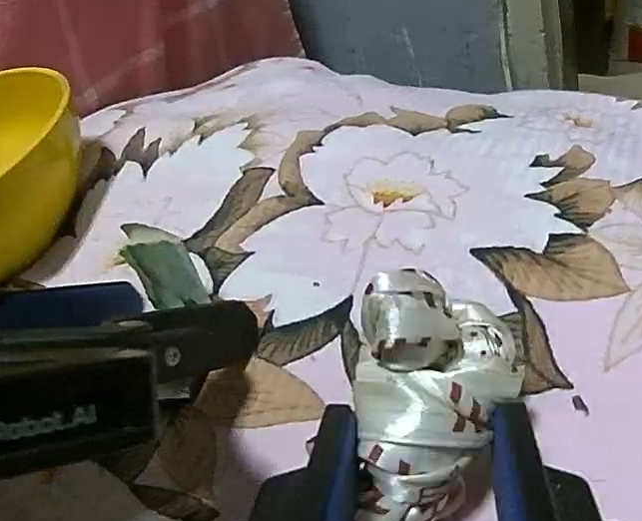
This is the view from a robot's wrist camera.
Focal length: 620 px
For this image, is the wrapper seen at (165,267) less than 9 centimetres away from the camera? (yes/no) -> No.
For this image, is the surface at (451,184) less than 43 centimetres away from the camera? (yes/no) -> Yes.
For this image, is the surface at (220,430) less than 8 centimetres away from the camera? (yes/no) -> No.
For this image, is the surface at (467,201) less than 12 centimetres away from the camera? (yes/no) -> No.
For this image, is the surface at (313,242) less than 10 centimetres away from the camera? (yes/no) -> No.
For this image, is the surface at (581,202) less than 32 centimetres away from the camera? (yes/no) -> Yes.
